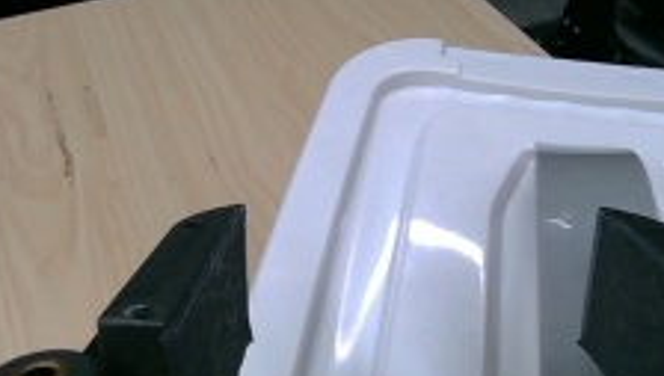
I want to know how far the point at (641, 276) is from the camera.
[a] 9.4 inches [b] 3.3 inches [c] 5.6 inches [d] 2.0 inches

b

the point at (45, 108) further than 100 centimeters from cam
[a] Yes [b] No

b

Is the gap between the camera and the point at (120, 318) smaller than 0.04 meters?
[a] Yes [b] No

b

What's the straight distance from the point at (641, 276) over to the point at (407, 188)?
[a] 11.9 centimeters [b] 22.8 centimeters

a

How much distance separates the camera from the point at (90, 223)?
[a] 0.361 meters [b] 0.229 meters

a

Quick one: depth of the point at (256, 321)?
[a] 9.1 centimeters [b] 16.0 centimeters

b

